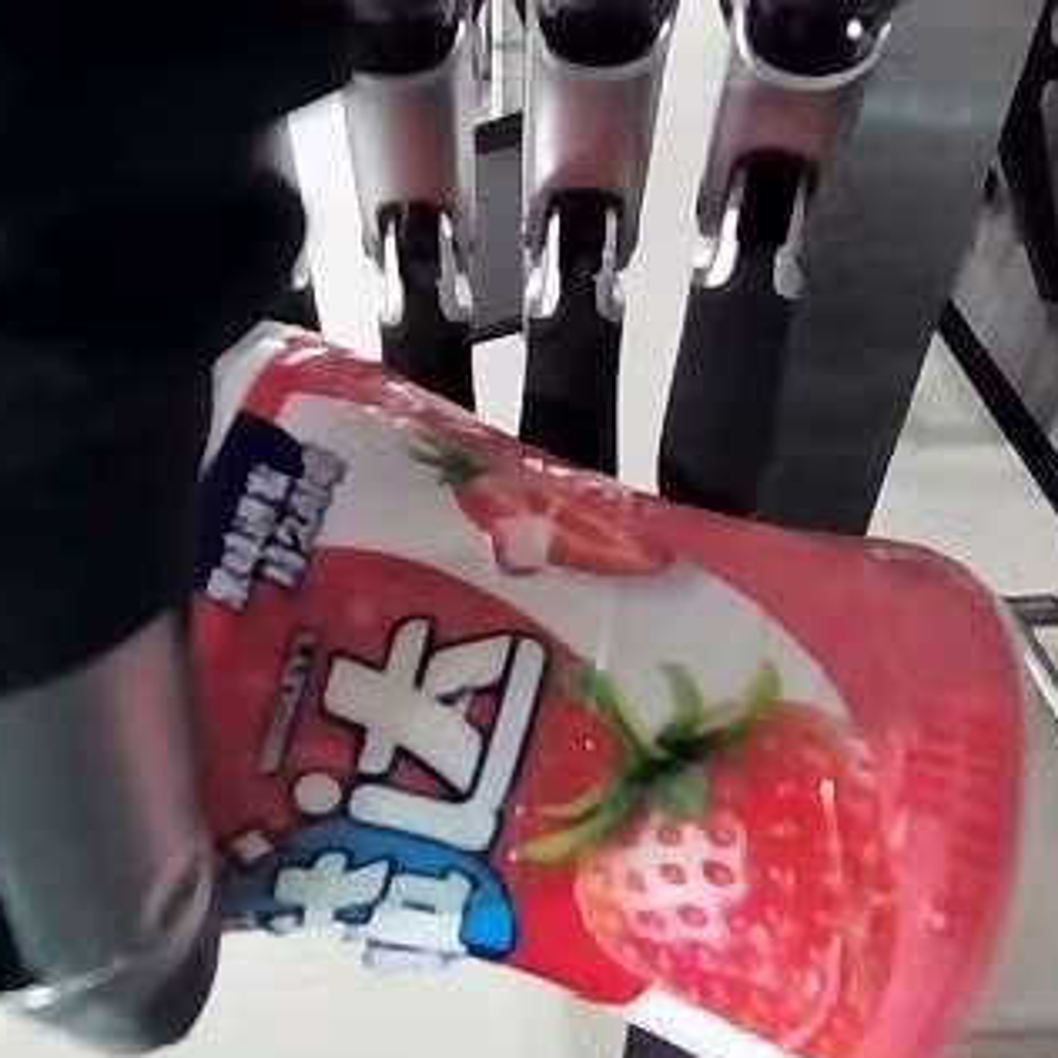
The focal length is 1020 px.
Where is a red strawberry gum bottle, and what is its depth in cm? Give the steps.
Location: (654, 754)
Edge pixels: (507, 963), (655, 500)
Apparent size = √((655 − 507)² + (963 − 500)²) = 486 px
Actual size ≈ 4.8 cm
Depth = focal length × actual size / apparent size = 1020 × 4.8 / 486 = 10.1 cm
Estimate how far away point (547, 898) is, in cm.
9.5
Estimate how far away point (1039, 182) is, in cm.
112.4
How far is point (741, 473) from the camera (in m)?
0.142
